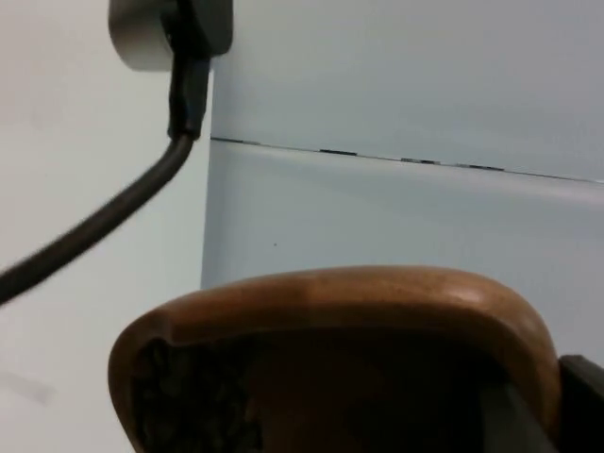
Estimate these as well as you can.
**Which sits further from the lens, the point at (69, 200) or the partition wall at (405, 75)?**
The partition wall at (405, 75).

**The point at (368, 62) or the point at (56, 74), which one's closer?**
The point at (56, 74).

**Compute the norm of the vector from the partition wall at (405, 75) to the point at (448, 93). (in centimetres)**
~4.7cm.

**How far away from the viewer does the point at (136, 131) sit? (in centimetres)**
~53.2cm.

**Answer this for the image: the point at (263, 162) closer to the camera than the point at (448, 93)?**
Nope.

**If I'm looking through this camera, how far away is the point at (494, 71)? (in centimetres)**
~54.0cm.

